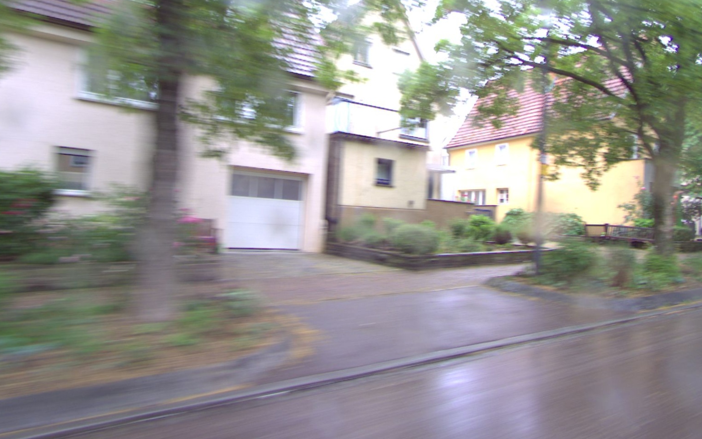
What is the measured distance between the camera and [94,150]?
413 inches

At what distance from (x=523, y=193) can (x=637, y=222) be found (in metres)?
7.27

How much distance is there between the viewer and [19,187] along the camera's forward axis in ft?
23.5

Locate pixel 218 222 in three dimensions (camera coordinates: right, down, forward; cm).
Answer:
(-364, 7, 1219)

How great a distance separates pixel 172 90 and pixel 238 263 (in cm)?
559

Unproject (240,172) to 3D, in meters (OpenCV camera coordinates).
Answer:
(-3.16, -1.30, 12.79)

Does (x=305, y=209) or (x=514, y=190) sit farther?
(x=514, y=190)

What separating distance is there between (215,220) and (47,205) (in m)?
4.91

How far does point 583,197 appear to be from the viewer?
23131 mm

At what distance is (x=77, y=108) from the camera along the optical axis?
402 inches

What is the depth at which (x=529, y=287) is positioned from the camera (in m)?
8.15

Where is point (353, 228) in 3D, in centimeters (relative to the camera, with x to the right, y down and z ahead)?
(5, 24, 1315)

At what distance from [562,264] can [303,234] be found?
766cm

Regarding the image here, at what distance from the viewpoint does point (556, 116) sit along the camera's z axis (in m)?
12.6

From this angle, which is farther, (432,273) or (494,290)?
(432,273)

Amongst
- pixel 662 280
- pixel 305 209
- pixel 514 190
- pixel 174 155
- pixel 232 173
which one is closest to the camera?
pixel 174 155

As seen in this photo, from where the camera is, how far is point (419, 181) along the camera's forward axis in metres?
15.9

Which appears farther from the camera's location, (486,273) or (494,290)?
(486,273)

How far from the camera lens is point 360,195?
575 inches

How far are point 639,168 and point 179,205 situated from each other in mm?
22080

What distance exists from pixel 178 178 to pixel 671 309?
785 cm

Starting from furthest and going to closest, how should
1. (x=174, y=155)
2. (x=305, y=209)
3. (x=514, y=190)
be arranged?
(x=514, y=190)
(x=305, y=209)
(x=174, y=155)

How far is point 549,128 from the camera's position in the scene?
417 inches
